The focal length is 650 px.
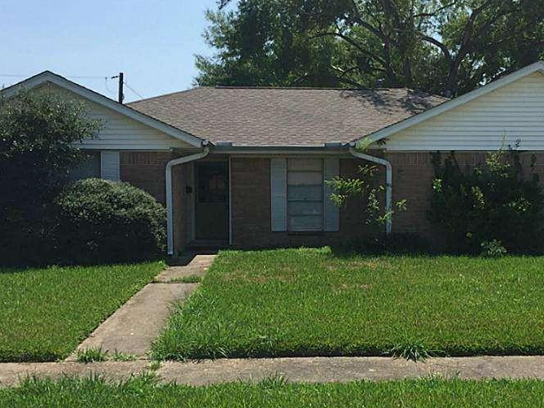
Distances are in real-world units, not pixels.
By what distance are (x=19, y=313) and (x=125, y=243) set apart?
5.10 m

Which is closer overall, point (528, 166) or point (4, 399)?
point (4, 399)

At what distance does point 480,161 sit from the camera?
15177mm

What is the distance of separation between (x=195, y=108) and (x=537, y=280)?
1124 centimetres

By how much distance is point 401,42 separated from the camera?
32089 mm

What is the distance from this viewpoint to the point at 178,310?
8.29m

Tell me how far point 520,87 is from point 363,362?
11.0 metres

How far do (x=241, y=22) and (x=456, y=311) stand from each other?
2719 cm

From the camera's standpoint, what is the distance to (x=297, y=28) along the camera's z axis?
32.0m

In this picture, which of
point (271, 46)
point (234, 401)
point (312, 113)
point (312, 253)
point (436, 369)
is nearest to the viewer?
point (234, 401)

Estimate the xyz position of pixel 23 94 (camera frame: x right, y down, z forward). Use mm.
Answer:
(-5186, -2271, 13993)

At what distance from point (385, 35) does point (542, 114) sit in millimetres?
18351

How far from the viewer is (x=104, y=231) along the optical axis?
42.5ft

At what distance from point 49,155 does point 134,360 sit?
8121mm

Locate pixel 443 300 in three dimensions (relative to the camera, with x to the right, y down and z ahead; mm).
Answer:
(2295, 1297, 8467)

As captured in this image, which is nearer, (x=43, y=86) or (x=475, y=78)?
(x=43, y=86)

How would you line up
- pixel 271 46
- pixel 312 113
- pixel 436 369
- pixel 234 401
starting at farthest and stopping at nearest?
pixel 271 46 > pixel 312 113 > pixel 436 369 > pixel 234 401

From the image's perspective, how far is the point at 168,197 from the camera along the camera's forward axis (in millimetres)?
14561

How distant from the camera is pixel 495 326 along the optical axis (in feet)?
23.1

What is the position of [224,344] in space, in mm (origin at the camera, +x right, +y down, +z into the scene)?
(-482, 1434, 6552)

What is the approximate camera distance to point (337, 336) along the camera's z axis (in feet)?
22.0

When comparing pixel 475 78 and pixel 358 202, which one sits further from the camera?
pixel 475 78

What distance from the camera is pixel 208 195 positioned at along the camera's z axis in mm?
17852
